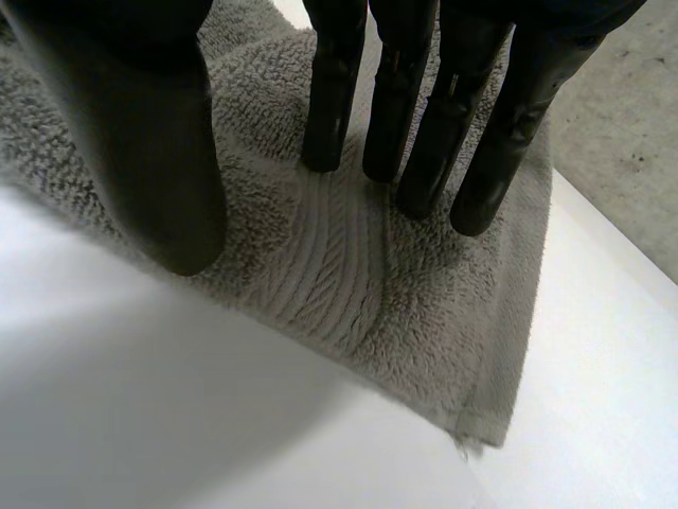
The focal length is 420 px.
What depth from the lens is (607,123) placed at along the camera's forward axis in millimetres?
547

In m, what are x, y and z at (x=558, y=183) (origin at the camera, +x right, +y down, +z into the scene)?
(0.297, -0.089, 0.551)

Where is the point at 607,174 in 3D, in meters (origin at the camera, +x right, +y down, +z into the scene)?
(0.365, -0.103, 0.555)

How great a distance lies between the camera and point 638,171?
21.00 inches

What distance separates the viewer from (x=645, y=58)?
1.678 ft

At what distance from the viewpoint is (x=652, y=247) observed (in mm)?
535

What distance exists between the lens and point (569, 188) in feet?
1.843

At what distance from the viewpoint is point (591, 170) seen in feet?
1.857

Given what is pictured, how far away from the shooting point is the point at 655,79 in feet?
1.668

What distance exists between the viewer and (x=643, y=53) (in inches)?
20.14

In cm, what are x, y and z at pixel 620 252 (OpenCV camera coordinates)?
(33.1, 0.2, 48.0)

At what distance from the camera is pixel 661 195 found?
1.710 feet
